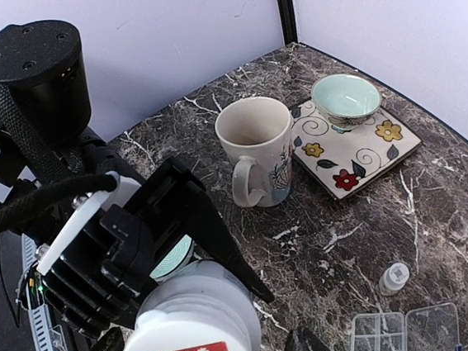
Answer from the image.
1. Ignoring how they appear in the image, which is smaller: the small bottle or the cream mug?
The small bottle
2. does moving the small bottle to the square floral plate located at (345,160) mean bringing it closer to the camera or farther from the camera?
Farther
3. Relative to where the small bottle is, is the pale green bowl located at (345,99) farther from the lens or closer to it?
Farther
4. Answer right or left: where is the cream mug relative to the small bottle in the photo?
Left
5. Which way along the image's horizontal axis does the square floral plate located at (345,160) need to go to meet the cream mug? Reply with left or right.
Left
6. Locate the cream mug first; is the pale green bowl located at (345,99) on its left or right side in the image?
Right
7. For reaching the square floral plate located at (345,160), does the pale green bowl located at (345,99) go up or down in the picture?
Down
